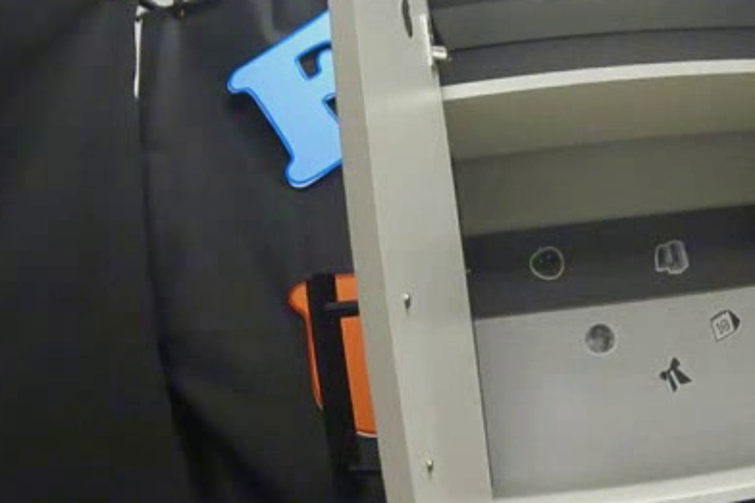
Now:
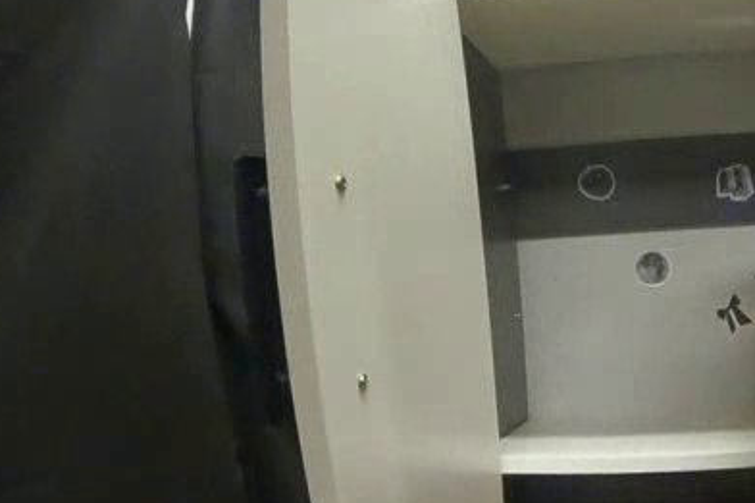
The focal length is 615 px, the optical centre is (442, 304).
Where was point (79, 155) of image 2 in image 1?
[37, 229]
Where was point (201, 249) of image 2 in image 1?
[154, 324]
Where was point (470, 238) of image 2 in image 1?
[467, 325]
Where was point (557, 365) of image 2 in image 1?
[518, 431]
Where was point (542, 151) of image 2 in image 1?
[494, 235]
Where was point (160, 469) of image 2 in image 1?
out of view
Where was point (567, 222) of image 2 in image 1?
[520, 301]
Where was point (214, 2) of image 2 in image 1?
[161, 75]
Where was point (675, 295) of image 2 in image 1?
[621, 362]
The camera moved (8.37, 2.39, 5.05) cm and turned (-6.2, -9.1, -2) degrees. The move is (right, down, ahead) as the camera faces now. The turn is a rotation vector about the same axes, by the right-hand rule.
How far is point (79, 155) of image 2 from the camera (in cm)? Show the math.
Match in image 1: (37, 229)
Lens distortion: too large to triangulate
Depth by eye ≈ 84.3 cm
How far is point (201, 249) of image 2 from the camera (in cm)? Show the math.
Match in image 1: (154, 324)
Lens distortion: too large to triangulate
Depth by eye ≈ 105.0 cm
